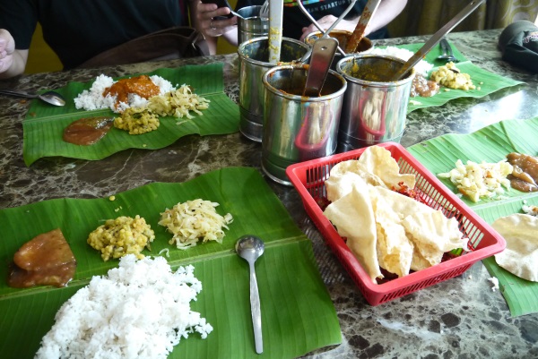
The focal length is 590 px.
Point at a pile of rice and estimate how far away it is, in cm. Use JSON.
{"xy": [109, 100], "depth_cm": 99.5}
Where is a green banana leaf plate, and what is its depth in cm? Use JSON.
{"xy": [119, 140], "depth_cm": 92.2}
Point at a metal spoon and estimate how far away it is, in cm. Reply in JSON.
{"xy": [250, 256], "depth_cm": 72.6}
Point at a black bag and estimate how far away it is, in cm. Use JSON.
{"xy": [153, 47], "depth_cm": 117.9}
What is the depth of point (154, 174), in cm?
86.6
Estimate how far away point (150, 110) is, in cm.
97.6
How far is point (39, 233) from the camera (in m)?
0.759
